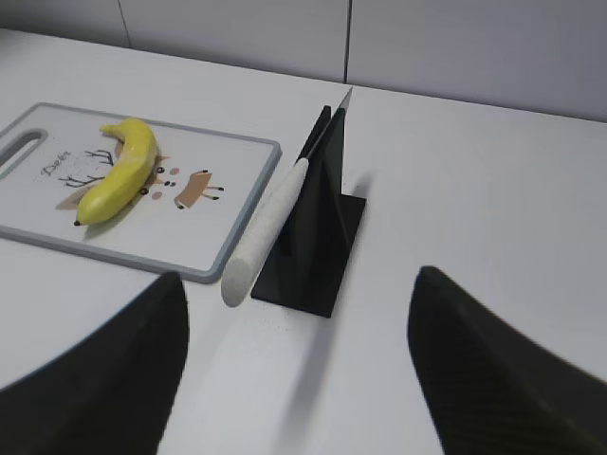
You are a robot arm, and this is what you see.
the handle near (267, 230) depth estimate:
0.30 meters.
the spot at pixel (437, 329) vs the spot at pixel (437, 247) nearer:
The spot at pixel (437, 329).
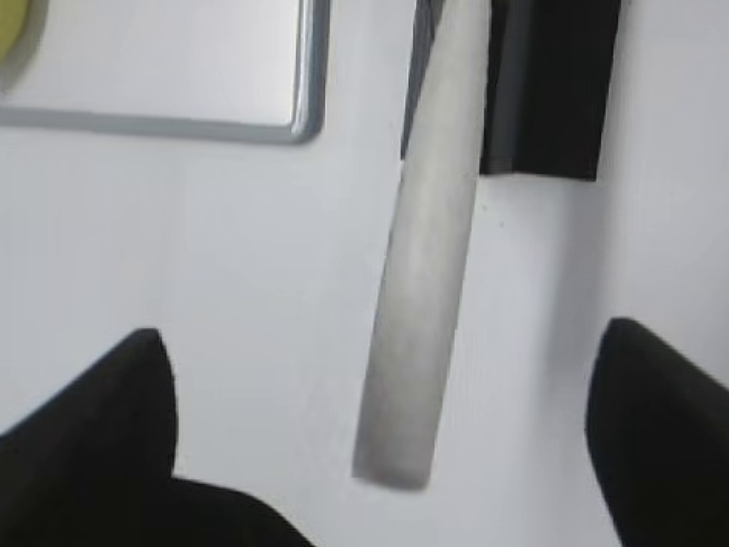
the black stand near (552, 26) depth estimate:
0.28 meters.
